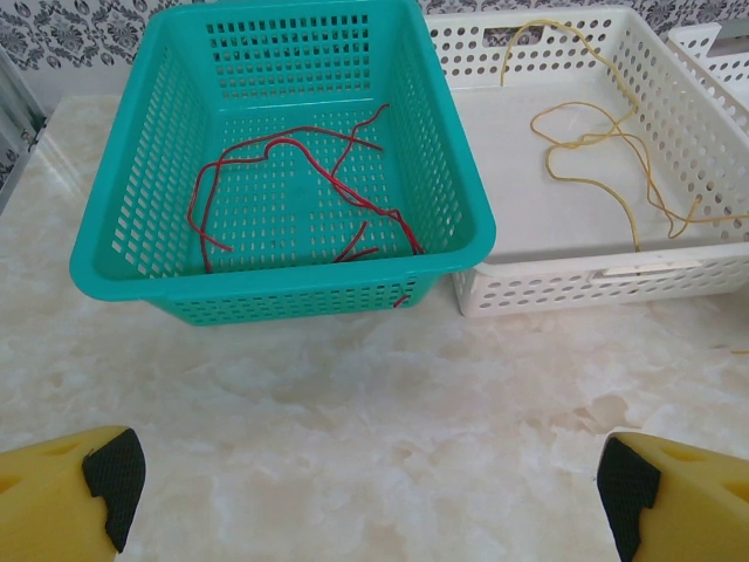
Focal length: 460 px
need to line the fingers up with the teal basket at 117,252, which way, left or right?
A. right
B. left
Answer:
B.
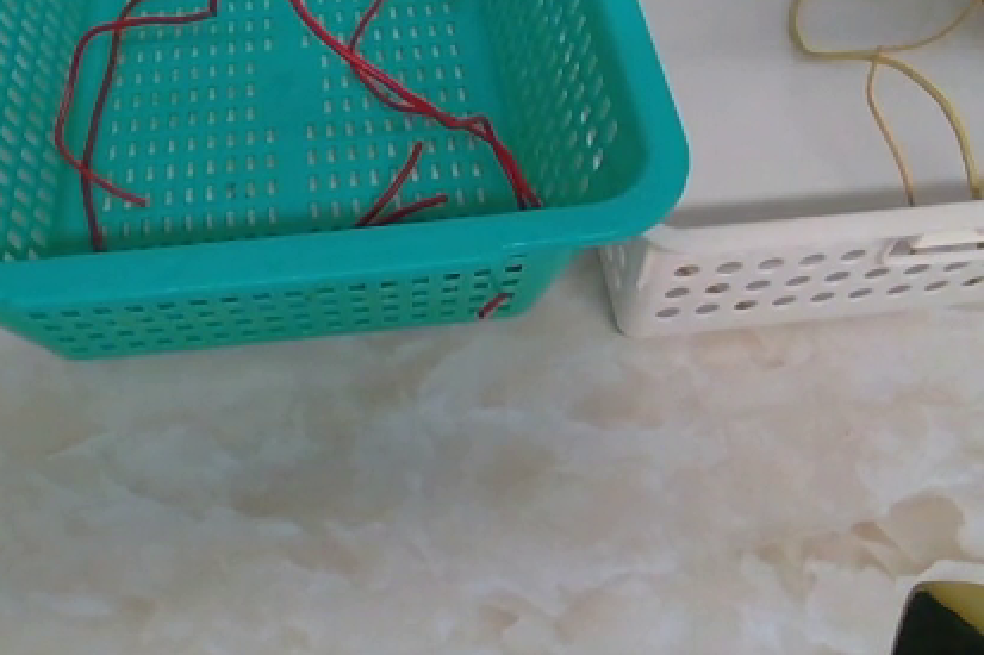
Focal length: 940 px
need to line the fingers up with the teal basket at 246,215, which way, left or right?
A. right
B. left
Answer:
B.
